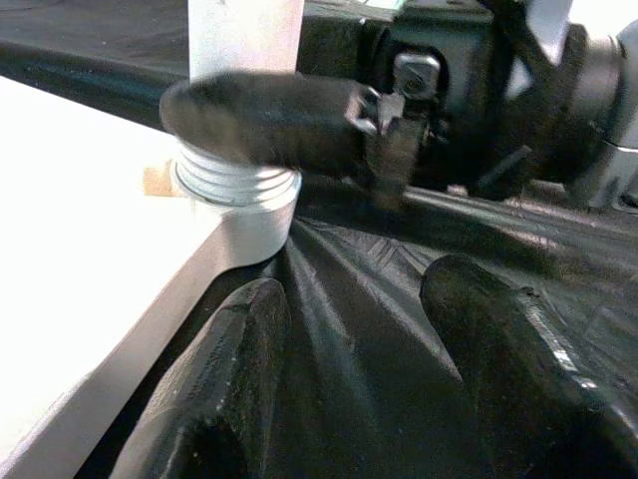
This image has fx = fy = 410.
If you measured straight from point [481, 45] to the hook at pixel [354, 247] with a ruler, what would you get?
This image doesn't seem to have a hook in it.
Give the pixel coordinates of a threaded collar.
[239, 184]
